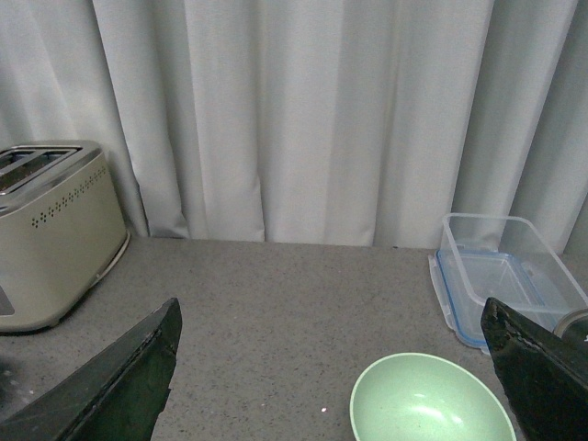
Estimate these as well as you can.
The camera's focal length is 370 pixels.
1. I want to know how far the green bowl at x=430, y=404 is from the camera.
0.365 metres
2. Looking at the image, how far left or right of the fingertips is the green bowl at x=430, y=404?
Right by 0.129 metres
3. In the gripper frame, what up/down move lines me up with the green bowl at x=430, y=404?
Down by 0.269 metres
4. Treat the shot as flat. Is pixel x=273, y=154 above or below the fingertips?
Above
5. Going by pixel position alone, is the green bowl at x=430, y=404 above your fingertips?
No
